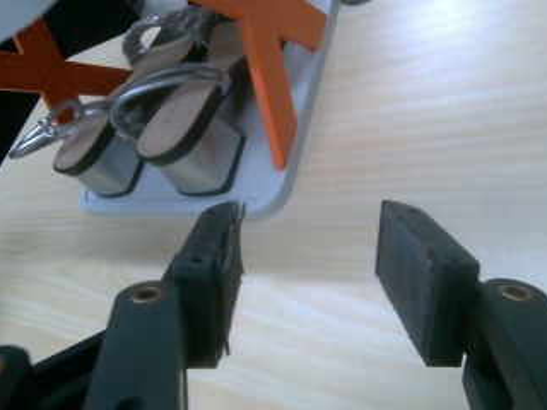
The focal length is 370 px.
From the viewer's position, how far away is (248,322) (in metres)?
0.23

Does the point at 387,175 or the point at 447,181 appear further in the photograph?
the point at 387,175

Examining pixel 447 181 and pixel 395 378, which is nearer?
pixel 395 378

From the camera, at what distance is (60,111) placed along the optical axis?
0.29 meters

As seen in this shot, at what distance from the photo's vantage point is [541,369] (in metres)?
0.05

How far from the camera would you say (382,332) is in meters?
0.18

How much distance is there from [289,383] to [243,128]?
0.18 metres

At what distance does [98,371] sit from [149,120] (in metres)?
0.25

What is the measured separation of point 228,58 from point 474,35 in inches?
7.21

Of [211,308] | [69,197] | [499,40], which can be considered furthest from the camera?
[69,197]

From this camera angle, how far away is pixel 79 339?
0.983 ft

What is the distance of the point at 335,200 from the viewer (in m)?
0.23

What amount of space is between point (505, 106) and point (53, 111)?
0.31 metres

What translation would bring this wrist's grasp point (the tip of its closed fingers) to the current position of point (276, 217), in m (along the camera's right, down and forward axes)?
(-0.008, 0.002, 0.138)

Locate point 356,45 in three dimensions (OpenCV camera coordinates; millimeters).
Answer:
(63, -122, 281)

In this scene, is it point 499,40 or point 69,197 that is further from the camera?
point 69,197

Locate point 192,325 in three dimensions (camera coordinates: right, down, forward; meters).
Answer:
(-0.016, 0.024, 0.075)

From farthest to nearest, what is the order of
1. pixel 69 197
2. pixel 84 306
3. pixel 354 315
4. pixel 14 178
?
pixel 14 178 → pixel 69 197 → pixel 84 306 → pixel 354 315

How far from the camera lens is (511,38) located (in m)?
0.22

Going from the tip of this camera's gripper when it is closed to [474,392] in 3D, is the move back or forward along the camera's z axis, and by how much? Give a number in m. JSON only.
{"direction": "back", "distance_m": 0.047}

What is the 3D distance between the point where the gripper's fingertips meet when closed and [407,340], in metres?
0.10

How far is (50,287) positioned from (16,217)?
0.521ft

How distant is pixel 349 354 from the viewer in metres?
0.19

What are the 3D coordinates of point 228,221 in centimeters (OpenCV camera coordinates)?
(-1.1, 0.4, 9.3)

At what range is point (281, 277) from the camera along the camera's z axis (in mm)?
229

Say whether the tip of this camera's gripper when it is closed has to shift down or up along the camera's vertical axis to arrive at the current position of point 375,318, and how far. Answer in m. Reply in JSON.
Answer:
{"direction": "down", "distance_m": 0.052}

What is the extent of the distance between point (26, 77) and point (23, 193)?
0.657 feet
